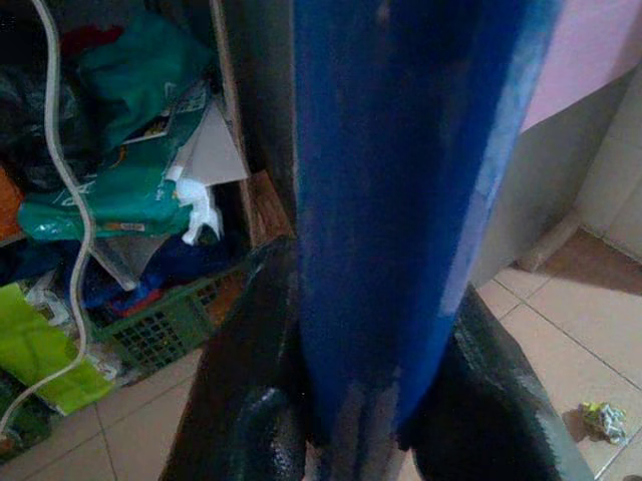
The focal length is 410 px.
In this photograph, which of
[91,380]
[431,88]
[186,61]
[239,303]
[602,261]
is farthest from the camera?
[602,261]

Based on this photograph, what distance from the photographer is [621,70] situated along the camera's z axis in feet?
2.067

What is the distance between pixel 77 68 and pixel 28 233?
229 millimetres

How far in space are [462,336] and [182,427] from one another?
4.2cm

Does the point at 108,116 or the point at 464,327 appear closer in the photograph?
the point at 464,327

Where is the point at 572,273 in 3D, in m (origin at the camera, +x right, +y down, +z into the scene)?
(0.577, 0.085, 0.925)

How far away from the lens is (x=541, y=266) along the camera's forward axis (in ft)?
3.099

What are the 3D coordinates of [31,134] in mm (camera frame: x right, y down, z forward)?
(-312, -109, 434)

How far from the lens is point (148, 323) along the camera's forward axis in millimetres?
694

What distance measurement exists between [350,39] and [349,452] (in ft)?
0.198

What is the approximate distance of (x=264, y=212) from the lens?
723 mm

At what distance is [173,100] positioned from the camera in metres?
0.592

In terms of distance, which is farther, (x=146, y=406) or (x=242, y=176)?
(x=146, y=406)

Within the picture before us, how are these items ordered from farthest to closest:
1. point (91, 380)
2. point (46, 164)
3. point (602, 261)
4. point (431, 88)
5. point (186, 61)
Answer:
point (602, 261), point (91, 380), point (186, 61), point (46, 164), point (431, 88)

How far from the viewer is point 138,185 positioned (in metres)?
0.491

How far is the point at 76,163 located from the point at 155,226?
128mm

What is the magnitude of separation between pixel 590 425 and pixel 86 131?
3.032 ft

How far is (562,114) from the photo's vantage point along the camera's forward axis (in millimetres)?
595

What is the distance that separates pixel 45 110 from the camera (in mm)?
397

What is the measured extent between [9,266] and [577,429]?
3.151ft

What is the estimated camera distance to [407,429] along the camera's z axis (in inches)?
2.49

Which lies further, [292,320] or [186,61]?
[186,61]

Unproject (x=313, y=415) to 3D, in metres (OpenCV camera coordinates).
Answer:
(-0.001, 0.028, 0.064)
